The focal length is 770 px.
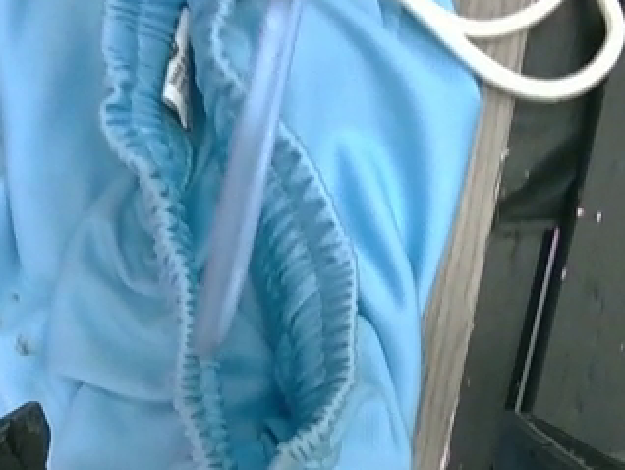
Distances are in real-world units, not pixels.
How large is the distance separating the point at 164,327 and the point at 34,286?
0.047 m

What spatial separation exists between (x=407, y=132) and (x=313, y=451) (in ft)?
0.391

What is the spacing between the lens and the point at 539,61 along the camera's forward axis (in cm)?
28.5

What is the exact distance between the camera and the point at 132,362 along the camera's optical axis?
0.239 metres

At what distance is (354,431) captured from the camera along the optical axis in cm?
25.1

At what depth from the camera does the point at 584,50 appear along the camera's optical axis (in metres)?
0.284

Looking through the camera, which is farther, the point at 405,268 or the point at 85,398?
the point at 405,268

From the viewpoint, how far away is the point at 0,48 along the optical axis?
0.804 ft

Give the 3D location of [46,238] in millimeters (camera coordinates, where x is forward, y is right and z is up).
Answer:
(247, -85, -2)

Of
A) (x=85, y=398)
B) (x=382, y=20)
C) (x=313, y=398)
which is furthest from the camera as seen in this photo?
(x=382, y=20)

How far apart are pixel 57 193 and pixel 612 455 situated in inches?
8.42

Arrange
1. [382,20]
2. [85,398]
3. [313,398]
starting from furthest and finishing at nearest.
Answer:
1. [382,20]
2. [85,398]
3. [313,398]

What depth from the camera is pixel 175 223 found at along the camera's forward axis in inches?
8.19

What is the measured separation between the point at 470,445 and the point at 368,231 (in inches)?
3.56

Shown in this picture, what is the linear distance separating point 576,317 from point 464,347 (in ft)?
0.135

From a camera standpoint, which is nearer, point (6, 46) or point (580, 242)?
point (6, 46)

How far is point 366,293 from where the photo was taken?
0.267 m

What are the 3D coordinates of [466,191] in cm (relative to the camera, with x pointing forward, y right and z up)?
(28.3, 5.5, 1.5)

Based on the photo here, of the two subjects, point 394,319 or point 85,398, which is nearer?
point 85,398

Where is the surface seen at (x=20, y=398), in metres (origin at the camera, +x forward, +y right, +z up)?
(0.251, -0.098, -0.055)

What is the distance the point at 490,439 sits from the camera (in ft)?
0.937

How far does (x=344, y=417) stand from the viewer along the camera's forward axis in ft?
0.749

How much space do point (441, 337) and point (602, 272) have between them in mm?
61
